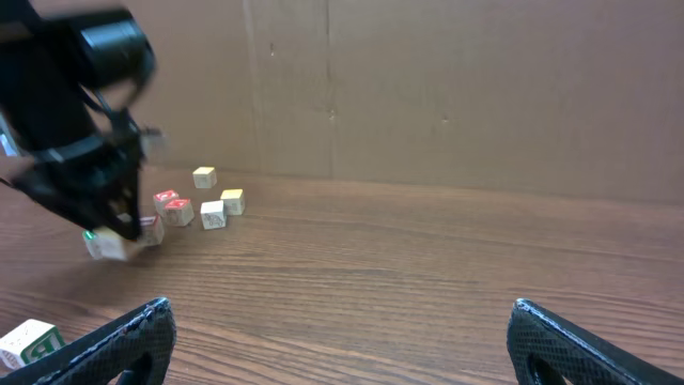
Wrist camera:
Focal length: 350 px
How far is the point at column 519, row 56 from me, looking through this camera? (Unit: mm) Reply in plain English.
The point at column 519, row 56 has a depth from the camera of 498 mm.
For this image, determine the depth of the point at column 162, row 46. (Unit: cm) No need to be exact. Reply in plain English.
The point at column 162, row 46 has a depth from the camera of 64 cm.
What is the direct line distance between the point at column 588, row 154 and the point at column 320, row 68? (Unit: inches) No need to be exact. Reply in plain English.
Going straight from the point at column 588, row 154 to the point at column 320, row 68 covers 18 in.
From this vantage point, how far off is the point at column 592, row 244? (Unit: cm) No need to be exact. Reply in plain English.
The point at column 592, row 244 lies at roughly 44 cm from the camera.
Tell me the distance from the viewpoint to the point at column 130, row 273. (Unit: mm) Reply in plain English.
From the viewpoint of this photo, the point at column 130, row 273 is 412 mm away.
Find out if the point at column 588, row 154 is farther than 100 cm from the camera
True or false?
False.
